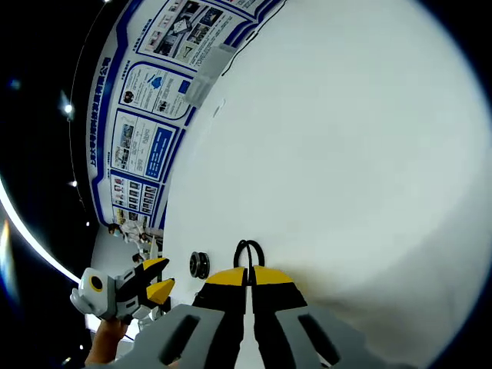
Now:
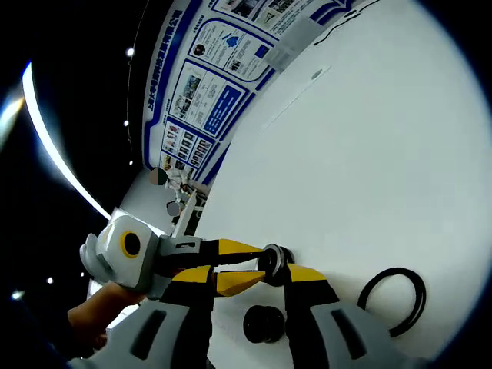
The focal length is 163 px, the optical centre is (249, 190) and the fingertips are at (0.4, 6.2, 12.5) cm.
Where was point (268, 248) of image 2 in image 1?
[192, 255]
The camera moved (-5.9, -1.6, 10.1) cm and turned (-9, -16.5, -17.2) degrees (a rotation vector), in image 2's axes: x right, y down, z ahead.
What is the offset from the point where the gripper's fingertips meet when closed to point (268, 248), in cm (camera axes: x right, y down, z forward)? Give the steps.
Match in image 1: (192, 255)
Lens distortion: too large to triangulate
Depth by eye ~ 16.1 cm
Right of the camera ~ 2.0 cm
Down from the camera ~ 6.1 cm
From the fingertips = (right, down, depth) - fingertips = (2.0, 6.1, 16.1) - (0.4, 6.2, 12.5) = (1.6, -0.1, 3.6) cm
Between the fingers? no
